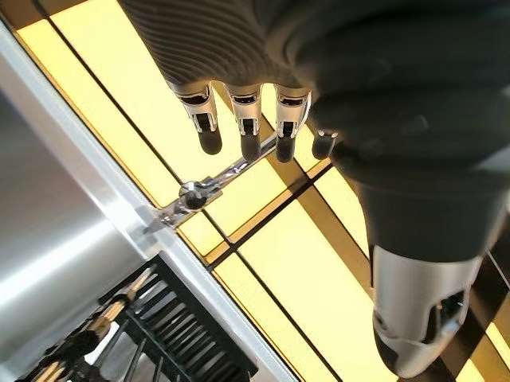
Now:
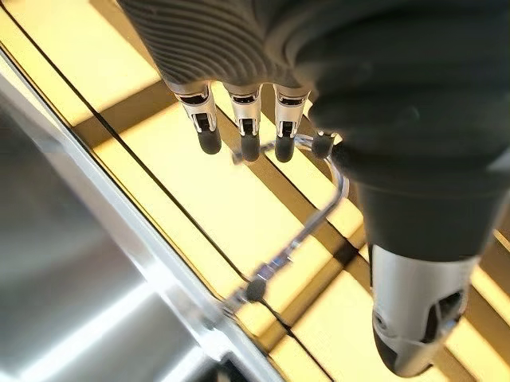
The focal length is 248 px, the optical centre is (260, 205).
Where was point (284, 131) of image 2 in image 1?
on the gripper
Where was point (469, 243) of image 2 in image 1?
on the gripper
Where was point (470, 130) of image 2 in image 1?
on the gripper
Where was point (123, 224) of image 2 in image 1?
[45, 111]
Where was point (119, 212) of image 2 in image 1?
[41, 97]
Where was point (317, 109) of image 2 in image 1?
on the gripper
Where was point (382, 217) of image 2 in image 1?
on the gripper
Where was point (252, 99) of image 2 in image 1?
on the gripper
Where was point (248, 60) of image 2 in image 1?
on the gripper
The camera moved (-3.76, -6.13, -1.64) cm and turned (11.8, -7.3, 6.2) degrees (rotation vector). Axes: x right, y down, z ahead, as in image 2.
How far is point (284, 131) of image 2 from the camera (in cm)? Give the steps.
In image 1: it moves with the camera, so can't triangulate
Estimated depth ≈ 18.4 cm
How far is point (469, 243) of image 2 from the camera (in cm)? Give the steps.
In image 1: it moves with the camera, so can't triangulate
Estimated depth ≈ 6.4 cm
